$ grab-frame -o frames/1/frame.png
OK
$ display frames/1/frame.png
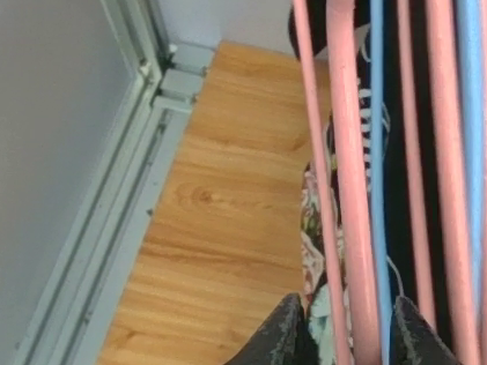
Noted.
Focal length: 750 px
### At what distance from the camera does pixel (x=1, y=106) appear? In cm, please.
53.4 cm

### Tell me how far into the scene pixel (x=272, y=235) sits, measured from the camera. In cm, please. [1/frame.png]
59.4 cm

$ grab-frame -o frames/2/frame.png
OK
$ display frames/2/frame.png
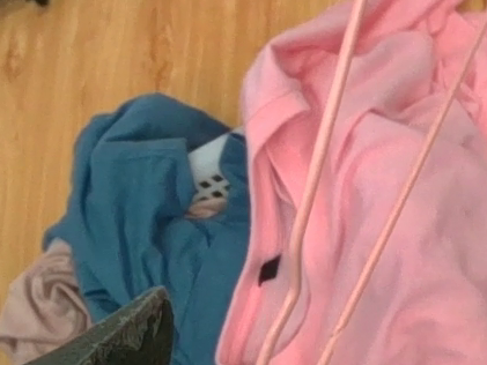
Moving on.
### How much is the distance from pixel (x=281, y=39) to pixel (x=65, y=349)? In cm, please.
36.7 cm

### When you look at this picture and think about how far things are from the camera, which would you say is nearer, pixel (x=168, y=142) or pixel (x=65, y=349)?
pixel (x=65, y=349)

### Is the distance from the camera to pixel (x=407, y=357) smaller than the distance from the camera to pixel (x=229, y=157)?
yep

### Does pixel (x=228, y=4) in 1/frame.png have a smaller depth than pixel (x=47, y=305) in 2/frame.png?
nope

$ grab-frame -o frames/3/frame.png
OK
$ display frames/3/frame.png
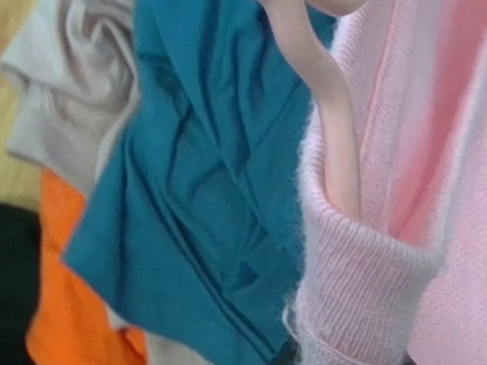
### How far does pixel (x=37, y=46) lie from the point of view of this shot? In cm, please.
36.5 cm

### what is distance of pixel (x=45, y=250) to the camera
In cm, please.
38.1 cm

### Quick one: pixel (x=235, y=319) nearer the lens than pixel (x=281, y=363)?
nope

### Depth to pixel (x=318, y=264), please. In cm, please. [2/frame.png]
45.7 cm

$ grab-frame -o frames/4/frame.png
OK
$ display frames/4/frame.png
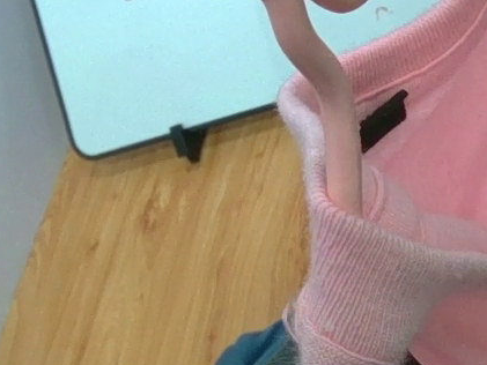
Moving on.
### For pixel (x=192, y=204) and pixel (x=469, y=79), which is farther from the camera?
pixel (x=192, y=204)

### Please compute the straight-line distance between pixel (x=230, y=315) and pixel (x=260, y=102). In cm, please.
19.6 cm

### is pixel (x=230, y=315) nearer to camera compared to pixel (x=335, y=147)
nope

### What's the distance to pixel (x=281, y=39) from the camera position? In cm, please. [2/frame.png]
46.3 cm

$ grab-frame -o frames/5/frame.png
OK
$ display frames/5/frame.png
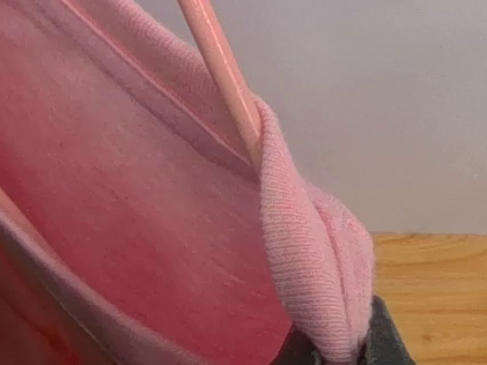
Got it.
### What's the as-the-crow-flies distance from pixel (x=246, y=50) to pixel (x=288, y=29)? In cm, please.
2.8 cm

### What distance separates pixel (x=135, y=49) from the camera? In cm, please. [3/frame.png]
34.7 cm

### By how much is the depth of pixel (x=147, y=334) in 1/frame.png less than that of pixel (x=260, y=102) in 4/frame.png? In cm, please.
12.7 cm

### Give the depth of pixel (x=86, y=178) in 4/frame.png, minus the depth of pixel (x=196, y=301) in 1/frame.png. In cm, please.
25.2 cm

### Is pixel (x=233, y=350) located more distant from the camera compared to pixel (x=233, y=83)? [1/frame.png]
nope

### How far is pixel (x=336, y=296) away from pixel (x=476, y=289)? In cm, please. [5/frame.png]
57.3 cm

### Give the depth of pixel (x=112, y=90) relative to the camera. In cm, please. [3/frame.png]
36.3 cm

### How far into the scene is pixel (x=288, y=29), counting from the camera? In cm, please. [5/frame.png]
42.0 cm

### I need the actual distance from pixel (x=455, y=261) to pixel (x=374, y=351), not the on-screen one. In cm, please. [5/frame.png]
57.6 cm

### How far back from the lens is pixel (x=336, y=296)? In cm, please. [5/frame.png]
11.3 cm

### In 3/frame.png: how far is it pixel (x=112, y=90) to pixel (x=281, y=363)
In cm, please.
27.4 cm

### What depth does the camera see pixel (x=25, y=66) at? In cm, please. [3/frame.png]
36.4 cm

